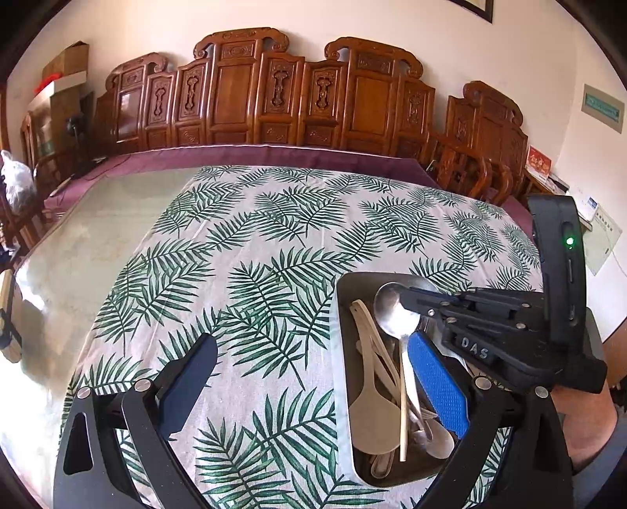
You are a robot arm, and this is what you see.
farther-by the point at [433, 115] vs the point at [389, 406] (centimetres)	83.7
farther-by the point at [347, 226] vs the point at [180, 328] (centimetres)	17.1
farther-by the point at [405, 259] vs the point at [177, 321] (centimetres)	11.9
